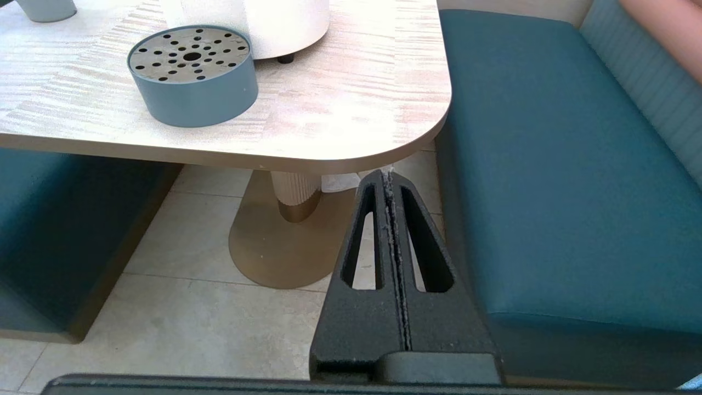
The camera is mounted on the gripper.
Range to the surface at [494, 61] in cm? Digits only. 107.3
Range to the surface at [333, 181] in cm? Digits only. 125.3
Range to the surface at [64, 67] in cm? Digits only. 42.1
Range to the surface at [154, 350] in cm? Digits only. 91.5
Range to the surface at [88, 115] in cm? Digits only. 36.3
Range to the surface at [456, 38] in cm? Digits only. 116.5
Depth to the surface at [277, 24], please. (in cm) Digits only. 40.1
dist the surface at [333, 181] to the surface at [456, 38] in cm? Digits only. 63.0
